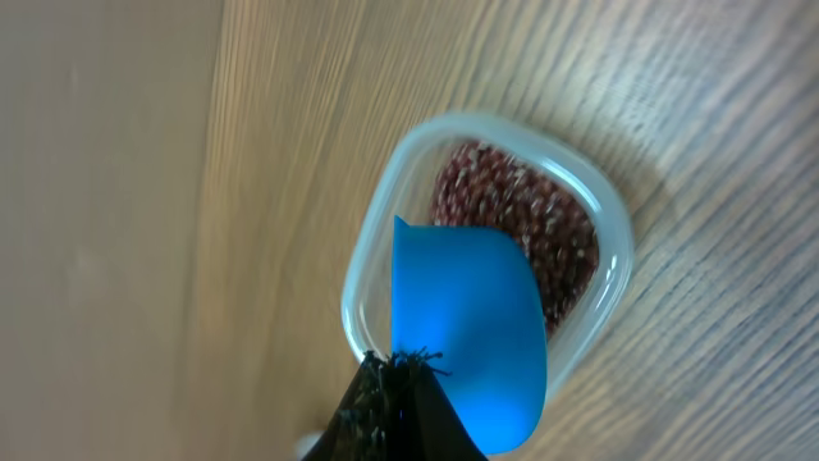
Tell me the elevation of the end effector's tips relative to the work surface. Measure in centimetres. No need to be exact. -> The drop is 17 cm.
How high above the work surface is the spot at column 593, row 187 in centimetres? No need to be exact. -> It's 7 cm up.
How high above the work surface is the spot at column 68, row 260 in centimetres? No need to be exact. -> Its height is 12 cm.
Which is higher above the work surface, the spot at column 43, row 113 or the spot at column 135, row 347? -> The spot at column 43, row 113 is higher.
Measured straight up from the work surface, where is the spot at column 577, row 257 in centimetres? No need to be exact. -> Its height is 4 cm.
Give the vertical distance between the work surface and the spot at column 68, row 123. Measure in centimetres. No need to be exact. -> Its height is 11 cm.
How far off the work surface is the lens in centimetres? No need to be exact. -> The camera is at 23 cm.
